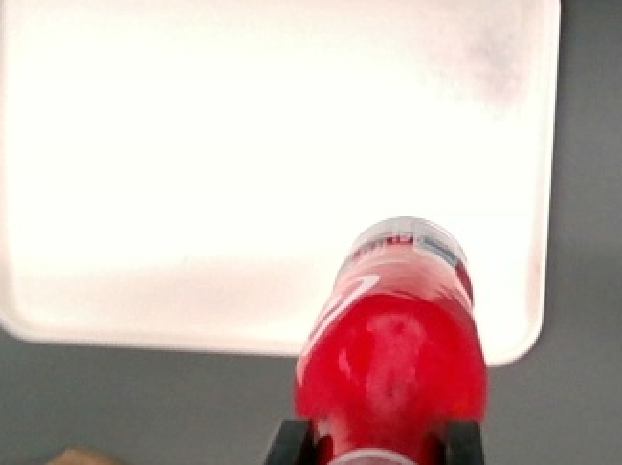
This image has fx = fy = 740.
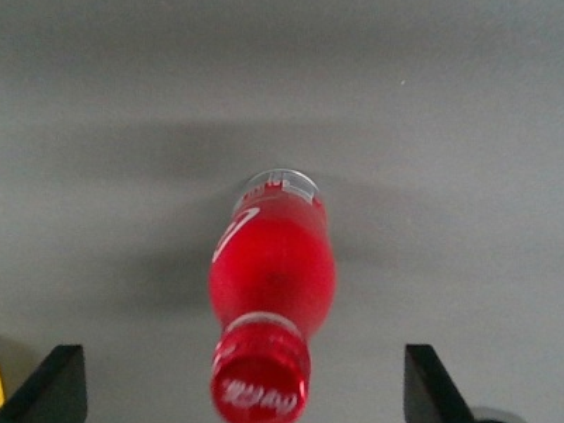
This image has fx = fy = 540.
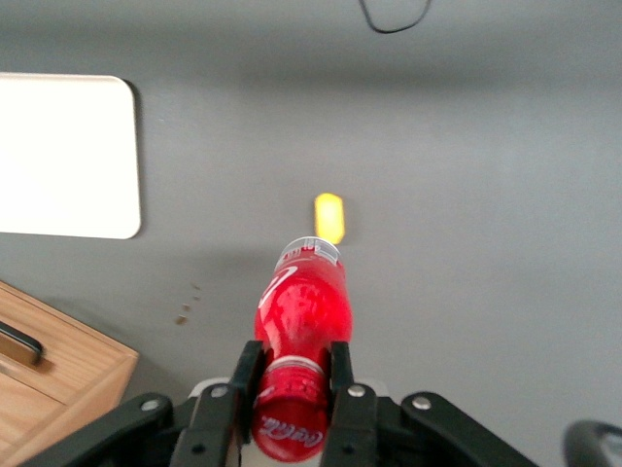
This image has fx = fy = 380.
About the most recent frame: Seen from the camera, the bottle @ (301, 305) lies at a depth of 163 mm.
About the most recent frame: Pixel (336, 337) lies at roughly 158 mm from the camera.
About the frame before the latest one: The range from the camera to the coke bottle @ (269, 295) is 186 mm.
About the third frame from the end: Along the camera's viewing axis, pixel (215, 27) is 494 mm out.
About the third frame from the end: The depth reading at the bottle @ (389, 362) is 159 mm.
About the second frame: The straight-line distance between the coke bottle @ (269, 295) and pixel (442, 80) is 181 mm.
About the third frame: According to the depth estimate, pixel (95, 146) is 627 mm from the camera.
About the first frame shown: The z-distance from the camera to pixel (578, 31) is 452 mm.
